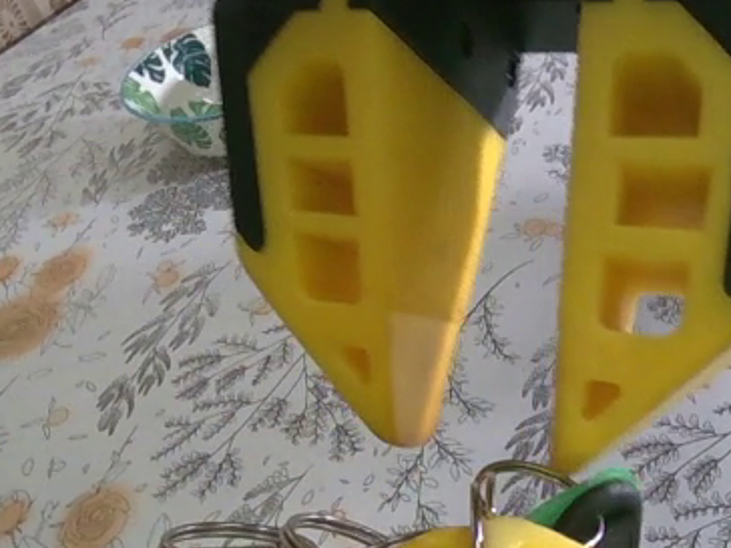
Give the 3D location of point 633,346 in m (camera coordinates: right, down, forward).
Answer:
(0.033, 0.009, 0.094)

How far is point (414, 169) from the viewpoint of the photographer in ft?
0.38

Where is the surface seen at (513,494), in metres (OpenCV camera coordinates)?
(0.053, 0.080, 0.278)

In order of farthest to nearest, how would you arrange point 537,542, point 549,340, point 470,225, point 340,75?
point 549,340 > point 470,225 > point 340,75 > point 537,542

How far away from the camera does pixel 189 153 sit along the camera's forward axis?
512 millimetres

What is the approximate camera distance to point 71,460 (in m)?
0.34

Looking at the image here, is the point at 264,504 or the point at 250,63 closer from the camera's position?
the point at 250,63

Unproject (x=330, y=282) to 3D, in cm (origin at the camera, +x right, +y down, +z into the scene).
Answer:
(-0.5, 0.1, 11.8)

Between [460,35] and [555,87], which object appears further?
[555,87]

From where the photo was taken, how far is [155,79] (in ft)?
1.63

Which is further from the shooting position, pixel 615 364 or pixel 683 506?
pixel 683 506

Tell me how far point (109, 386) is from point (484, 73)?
0.28 metres

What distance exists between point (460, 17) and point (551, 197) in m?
0.28

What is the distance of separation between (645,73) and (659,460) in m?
0.22

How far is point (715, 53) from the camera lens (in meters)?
0.08

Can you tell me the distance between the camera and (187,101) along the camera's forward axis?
511 mm

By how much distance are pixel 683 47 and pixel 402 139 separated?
4.1 centimetres

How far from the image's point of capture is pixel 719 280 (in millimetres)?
88

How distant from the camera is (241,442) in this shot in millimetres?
327

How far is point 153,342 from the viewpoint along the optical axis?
38.6cm

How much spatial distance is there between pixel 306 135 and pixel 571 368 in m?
0.05

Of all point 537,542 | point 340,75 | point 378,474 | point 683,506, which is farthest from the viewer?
point 378,474

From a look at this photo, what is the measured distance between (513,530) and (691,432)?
0.22 metres
